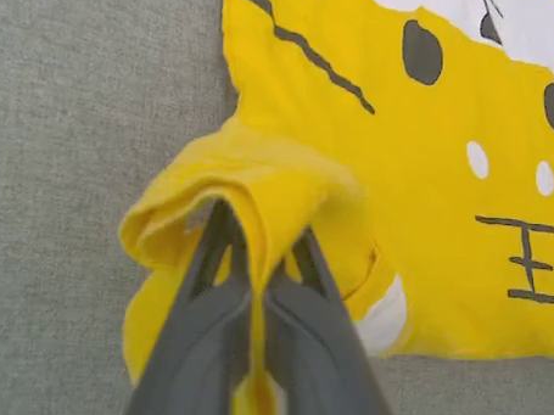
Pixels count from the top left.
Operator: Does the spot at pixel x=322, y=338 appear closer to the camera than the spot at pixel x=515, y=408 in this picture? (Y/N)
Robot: Y
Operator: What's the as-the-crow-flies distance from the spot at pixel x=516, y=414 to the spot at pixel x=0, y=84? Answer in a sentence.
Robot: The actual distance between the spot at pixel x=516, y=414 and the spot at pixel x=0, y=84 is close to 280 mm.
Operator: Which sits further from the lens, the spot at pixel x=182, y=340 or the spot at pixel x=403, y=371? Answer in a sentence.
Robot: Looking at the spot at pixel x=403, y=371 and the spot at pixel x=182, y=340, the one further back is the spot at pixel x=403, y=371.
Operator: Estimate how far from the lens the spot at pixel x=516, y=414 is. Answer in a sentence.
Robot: The camera depth at the spot at pixel x=516, y=414 is 314 mm.
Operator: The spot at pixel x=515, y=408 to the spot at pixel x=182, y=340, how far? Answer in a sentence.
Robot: The straight-line distance between the spot at pixel x=515, y=408 and the spot at pixel x=182, y=340 is 283 mm.
